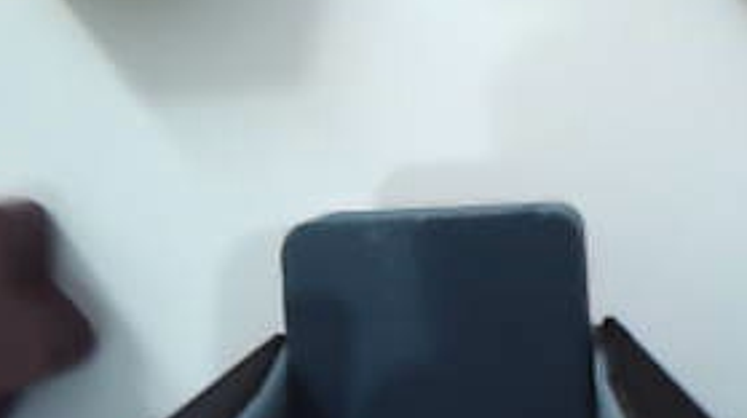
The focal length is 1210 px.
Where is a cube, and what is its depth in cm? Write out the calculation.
Pixel: (440, 360)
Opposite edges: (288, 371), (593, 357)
Size in the image = √((593 − 288)² + (371 − 357)²) = 305 px
Physical size ≈ 3.1 cm
Depth = focal length × physical size / size in the image = 1210 × 3.1 / 305 = 12.3 cm
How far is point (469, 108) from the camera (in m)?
0.152
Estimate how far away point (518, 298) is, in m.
0.121
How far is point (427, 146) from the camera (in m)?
0.153
